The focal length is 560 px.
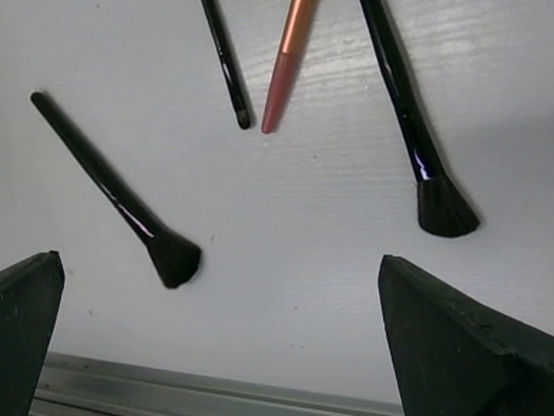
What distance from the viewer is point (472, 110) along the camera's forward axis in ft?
0.91

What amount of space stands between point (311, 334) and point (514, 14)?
0.711 ft

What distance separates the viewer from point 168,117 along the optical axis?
370 millimetres

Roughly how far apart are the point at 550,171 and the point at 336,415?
0.682 ft

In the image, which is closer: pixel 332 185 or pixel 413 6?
pixel 413 6

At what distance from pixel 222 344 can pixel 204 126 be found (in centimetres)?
15.8

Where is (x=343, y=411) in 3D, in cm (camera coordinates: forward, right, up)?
(37.3, 4.3, -13.3)

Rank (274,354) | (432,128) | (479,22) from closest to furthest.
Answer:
(479,22) < (432,128) < (274,354)

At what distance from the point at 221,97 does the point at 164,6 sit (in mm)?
70

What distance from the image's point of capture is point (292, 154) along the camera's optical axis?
13.10 inches

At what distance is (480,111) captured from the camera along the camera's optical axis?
27.7 centimetres

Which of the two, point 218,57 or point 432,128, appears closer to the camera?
point 432,128

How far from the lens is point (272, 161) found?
0.34 m

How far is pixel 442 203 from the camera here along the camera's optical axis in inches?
11.43

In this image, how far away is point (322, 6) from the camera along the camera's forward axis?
299mm

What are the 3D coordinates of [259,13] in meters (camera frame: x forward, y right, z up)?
(0.317, -0.010, 0.111)

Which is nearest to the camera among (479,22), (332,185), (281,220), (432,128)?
(479,22)

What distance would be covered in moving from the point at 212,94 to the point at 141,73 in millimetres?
59

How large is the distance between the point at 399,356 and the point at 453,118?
0.18 m

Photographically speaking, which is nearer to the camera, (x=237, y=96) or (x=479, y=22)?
(x=479, y=22)

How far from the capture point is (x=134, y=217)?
399 mm

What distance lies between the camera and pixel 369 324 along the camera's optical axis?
34.0cm

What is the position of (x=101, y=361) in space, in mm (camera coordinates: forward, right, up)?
(485, -155, -135)
